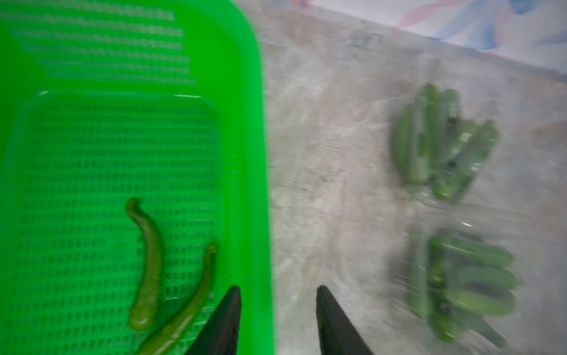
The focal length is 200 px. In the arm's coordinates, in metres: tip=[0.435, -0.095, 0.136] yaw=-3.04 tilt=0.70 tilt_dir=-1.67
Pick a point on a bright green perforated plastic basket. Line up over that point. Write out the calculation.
Bright green perforated plastic basket: at (245, 122)
Going straight down, the gripper lands at: (272, 280)
Error right in the picture ≈ -0.019 m
Error up in the picture ≈ 0.096 m
Picture right, in the arm's axes = (cos(yaw), sin(yaw)) = (cos(-3.04), sin(-3.04)) = (-0.995, -0.101)
Picture up, in the arm's axes = (-sin(yaw), cos(yaw)) = (0.101, -0.995)
Move = error right × picture right + error up × picture up = -0.019 × (-0.995, -0.101) + 0.096 × (0.101, -0.995) = (0.029, -0.094) m
Target = tip + move = (0.435, -0.095) + (0.029, -0.094) = (0.464, -0.189) m
Distance to move = √(0.029² + (-0.094)²) = 0.098 m
Already lined up (within 0.02 m)? 0.098 ≥ 0.02, so no
